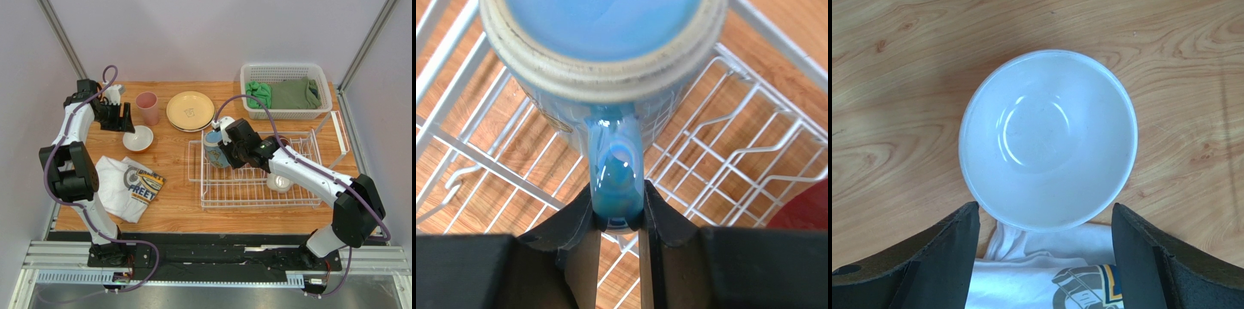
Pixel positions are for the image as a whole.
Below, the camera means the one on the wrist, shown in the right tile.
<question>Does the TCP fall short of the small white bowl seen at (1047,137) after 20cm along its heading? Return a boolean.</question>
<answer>false</answer>
